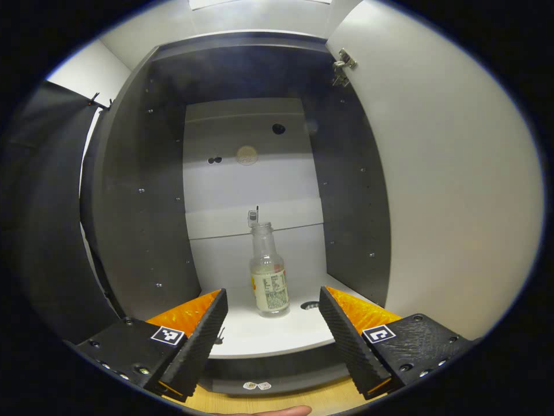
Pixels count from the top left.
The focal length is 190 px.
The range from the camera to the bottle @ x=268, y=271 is 27.8 cm.
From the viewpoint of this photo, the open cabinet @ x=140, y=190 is 21.3 cm away.
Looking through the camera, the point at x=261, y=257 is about 29.0 cm away.
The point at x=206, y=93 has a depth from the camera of 37.8 cm.
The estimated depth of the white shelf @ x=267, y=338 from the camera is 20.7 cm.
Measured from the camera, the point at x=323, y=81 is 31.0 cm away.
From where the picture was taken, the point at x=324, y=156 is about 39.8 cm away.
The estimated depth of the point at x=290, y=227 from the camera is 43.2 cm.
